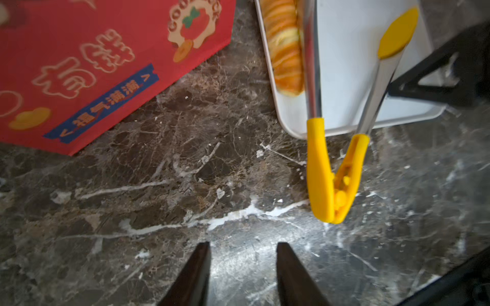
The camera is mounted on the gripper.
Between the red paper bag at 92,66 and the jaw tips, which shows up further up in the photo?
The red paper bag at 92,66.
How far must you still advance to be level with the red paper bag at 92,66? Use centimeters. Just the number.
6.5
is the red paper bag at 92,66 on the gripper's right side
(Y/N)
N.
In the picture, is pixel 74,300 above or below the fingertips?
Below.
